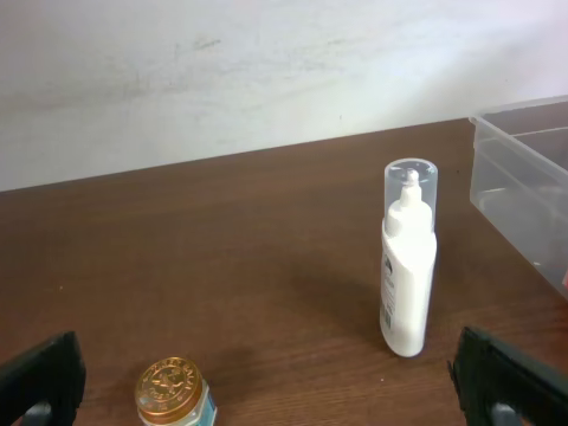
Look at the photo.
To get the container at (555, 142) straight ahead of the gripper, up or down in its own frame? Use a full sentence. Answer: To aim directly at the container at (555, 142), the end effector must shift, in its own frame, down.
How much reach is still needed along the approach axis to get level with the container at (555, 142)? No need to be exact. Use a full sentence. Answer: Depth-wise, along the approach, the container at (555, 142) lies in front of the fingers by 32 cm.
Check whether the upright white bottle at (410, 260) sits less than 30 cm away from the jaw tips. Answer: Yes.
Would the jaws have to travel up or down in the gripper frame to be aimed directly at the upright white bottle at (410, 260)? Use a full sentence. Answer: For pointing at the upright white bottle at (410, 260), the required vertical shift in gripper coordinates is down.
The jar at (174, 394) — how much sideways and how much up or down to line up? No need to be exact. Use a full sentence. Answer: Pointing the fingers straight at the jar at (174, 394) calls for a shift of 5 cm left and 12 cm down.
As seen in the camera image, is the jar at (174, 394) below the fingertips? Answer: Yes.
